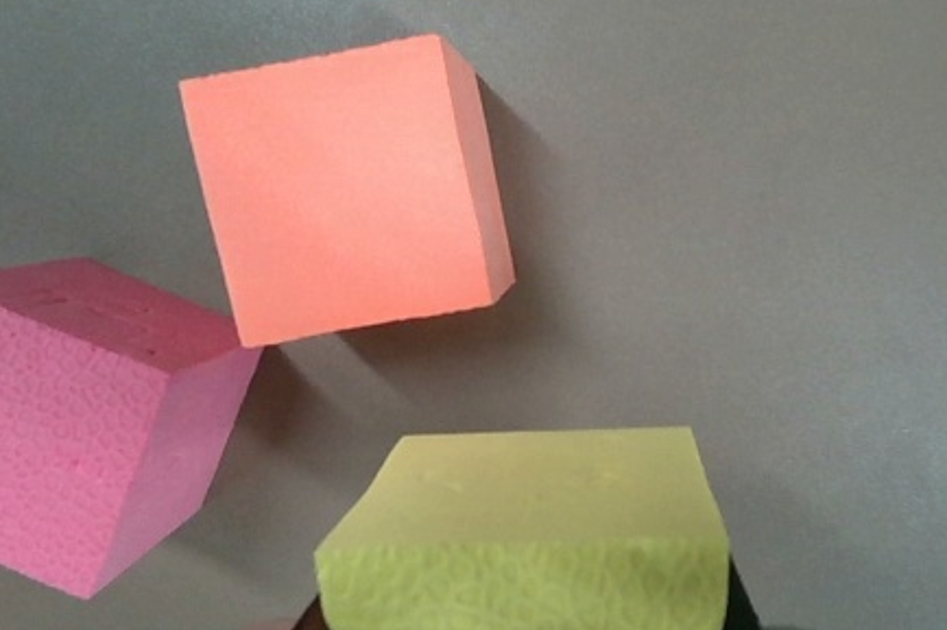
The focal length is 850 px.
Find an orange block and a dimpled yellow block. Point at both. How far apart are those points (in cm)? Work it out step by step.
Orange block: at (348, 171), depth ~ 19.0 cm
Dimpled yellow block: at (526, 585), depth ~ 12.4 cm
Difference across the image ~ 8.4 cm
Depth difference = 19.0 - 12.4 = 6.6 cm
Straight-line distance = sqrt(difference across the image**2 + depth difference**2) = sqrt(8.4**2 + 6.6**2) = 10.7 cm
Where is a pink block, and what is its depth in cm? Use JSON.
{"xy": [66, 400], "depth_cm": 19.4}
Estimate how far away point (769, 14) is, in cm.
24.4
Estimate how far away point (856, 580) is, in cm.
26.0
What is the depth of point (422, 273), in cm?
19.2
